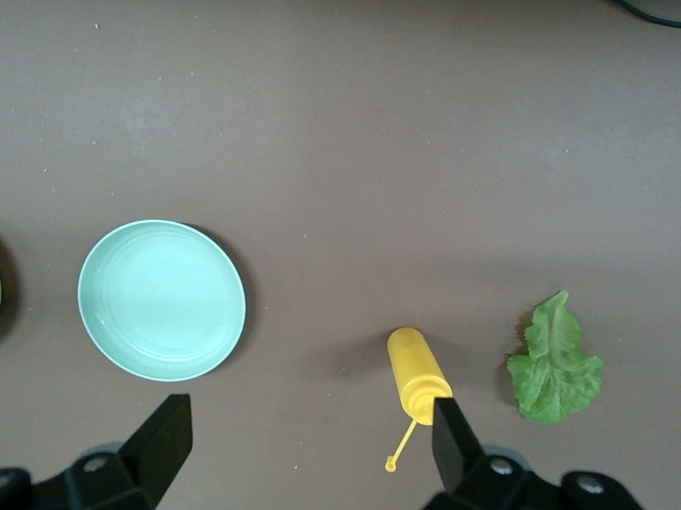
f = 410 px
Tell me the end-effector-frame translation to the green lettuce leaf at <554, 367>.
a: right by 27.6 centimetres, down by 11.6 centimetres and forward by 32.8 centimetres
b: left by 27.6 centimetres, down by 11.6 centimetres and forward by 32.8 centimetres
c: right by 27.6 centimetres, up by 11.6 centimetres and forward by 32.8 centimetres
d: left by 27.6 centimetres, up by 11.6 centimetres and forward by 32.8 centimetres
a
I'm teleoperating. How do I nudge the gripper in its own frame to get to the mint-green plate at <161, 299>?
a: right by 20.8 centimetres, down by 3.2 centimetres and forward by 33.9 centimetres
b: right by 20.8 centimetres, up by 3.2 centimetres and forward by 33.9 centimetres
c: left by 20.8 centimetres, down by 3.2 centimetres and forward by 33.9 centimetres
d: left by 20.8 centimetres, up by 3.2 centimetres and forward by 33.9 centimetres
c
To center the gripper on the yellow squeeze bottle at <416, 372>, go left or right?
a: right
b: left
a
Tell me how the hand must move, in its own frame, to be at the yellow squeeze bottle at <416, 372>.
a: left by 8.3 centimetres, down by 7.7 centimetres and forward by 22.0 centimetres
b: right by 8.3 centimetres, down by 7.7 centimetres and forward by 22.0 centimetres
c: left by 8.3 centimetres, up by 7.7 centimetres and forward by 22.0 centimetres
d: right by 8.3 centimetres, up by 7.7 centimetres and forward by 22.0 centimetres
b
